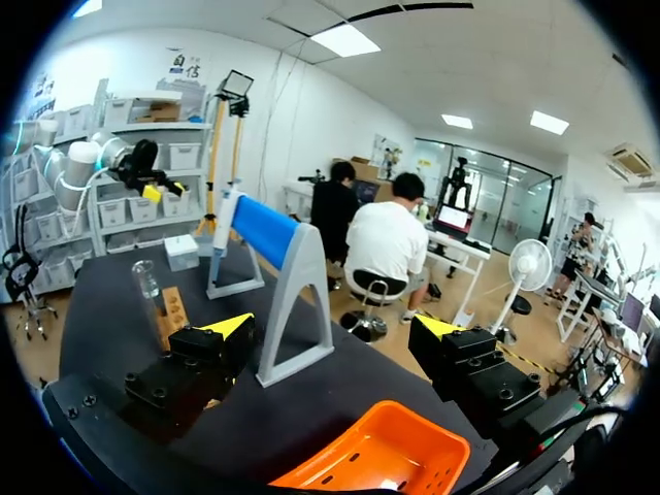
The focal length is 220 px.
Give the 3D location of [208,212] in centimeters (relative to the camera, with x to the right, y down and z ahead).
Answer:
(-112.1, -25.0, 171.3)

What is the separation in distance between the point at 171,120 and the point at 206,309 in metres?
1.93

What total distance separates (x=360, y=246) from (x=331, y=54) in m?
2.62

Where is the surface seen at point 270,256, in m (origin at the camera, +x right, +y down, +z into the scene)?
(-0.089, 0.022, 0.298)

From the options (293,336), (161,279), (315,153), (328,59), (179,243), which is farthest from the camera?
(315,153)

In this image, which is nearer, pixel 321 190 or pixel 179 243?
pixel 179 243

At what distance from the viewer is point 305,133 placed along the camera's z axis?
2.86 m

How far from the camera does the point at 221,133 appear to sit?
195.5 cm

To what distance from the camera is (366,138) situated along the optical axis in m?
3.88

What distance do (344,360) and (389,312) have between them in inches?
61.41

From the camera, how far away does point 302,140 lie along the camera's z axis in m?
2.87

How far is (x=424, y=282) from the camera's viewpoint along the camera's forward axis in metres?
1.39

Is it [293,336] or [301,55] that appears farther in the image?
[301,55]

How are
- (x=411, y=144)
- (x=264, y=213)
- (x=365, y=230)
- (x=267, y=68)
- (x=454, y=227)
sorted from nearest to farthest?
(x=264, y=213), (x=365, y=230), (x=454, y=227), (x=267, y=68), (x=411, y=144)

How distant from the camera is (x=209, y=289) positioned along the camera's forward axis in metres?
0.48

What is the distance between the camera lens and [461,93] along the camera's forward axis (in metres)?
2.27

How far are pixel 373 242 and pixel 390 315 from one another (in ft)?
3.08

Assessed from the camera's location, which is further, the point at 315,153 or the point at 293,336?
the point at 315,153

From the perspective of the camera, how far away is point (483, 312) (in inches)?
73.34

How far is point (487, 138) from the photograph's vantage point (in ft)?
12.47

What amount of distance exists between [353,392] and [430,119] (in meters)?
5.27

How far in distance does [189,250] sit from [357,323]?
1.31 meters

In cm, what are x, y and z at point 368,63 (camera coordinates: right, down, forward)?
(46.9, -239.7, 219.2)
